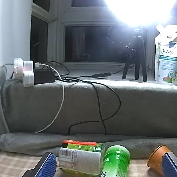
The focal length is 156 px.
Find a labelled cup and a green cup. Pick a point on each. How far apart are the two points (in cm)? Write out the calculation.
Labelled cup: pixel (79, 157), depth: about 31.8 cm
Green cup: pixel (116, 166), depth: about 30.9 cm
Offset in the image plane: about 7.8 cm
Depth offset = 31.8 - 30.9 = 0.9 cm
Distance = sqrt(offset in the image plane^2 + depth offset^2) = sqrt(7.8^2 + 0.9^2) = 7.9 cm
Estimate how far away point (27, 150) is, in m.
0.40
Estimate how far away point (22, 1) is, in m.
0.47
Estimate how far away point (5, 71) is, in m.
0.47
